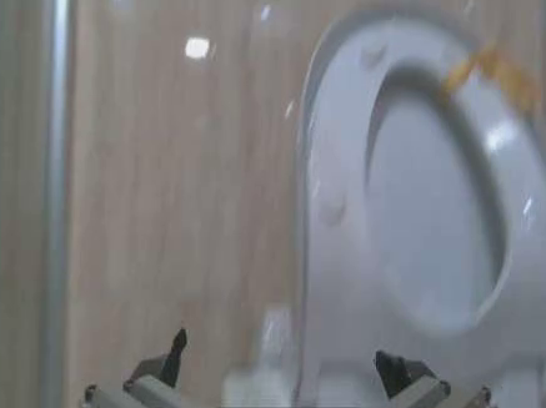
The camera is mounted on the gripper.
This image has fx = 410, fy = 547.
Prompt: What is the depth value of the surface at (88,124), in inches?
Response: 31.6 in

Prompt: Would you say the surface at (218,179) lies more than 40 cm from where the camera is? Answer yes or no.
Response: yes

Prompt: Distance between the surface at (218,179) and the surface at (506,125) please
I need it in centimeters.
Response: 51.4 cm

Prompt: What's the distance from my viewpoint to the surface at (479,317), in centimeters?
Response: 54.5 cm

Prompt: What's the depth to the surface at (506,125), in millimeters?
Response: 622 mm

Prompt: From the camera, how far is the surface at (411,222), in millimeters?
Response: 623 mm

